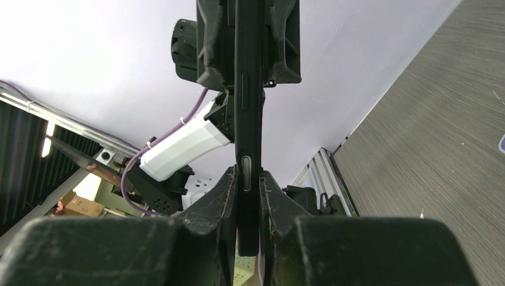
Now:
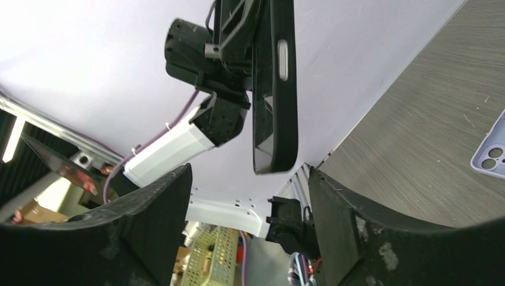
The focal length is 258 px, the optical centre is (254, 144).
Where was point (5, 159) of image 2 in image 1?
[42, 154]
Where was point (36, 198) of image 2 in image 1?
[74, 189]
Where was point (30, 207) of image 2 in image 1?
[69, 197]
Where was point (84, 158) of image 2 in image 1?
[106, 154]
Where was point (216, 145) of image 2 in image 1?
moved
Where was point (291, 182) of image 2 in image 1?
[308, 167]
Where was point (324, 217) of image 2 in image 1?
on the gripper
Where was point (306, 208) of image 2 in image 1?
[323, 194]
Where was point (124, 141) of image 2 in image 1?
[141, 136]
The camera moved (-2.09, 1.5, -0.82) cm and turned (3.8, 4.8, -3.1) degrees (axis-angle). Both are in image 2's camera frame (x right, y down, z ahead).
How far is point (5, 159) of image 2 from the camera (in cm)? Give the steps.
Same point in image 1: (42, 154)
Lens distortion: small
Without the rotation = (42, 154) rotated by (-3.8, -4.8, 3.1) degrees = (1, 160)
Shift in x = 1 - 5 = -4 px, too small to triangulate
Depth: about 281.5 cm
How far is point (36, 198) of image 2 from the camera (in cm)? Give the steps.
Same point in image 1: (74, 189)
Lens distortion: small
Without the rotation = (74, 189) rotated by (-3.8, -4.8, 3.1) degrees = (34, 199)
Shift in x = 34 - 36 = -2 px, too small to triangulate
Depth: about 348.1 cm
